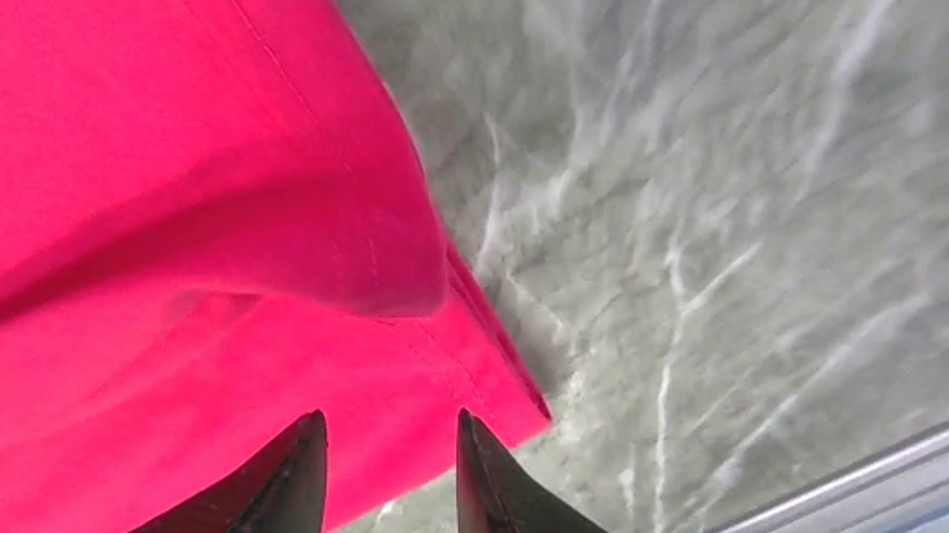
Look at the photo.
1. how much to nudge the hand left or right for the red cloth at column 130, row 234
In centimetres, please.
5.7 centimetres to the left
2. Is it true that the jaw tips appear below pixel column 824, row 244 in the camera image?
yes
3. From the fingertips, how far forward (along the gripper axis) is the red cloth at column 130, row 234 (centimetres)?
3.6 centimetres
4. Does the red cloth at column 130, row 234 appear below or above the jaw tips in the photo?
above
